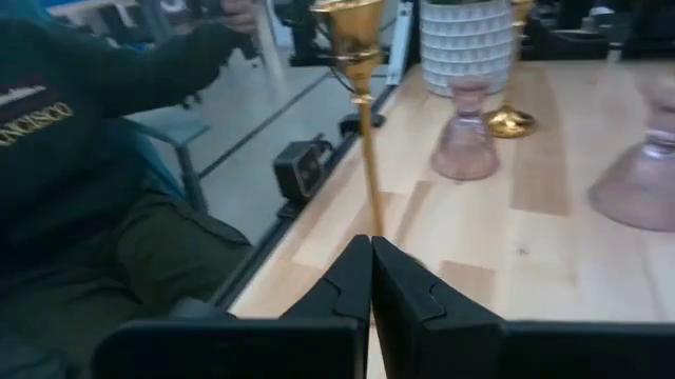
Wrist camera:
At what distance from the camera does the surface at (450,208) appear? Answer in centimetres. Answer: 31.2 centimetres.
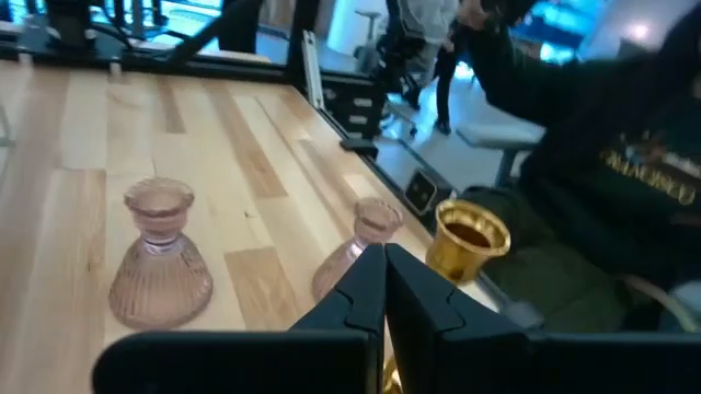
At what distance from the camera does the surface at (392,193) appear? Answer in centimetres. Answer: 48.0 centimetres.
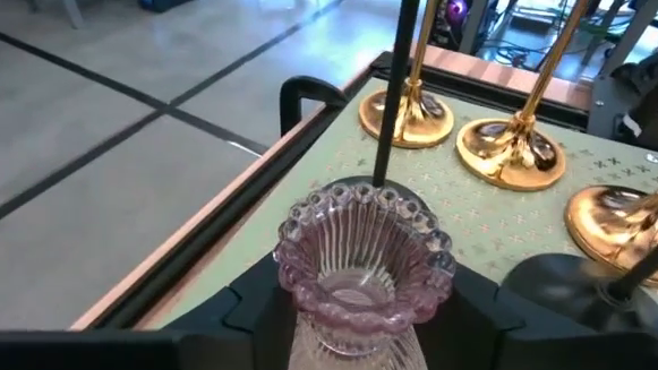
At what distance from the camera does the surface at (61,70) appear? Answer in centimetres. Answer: 210.6 centimetres.
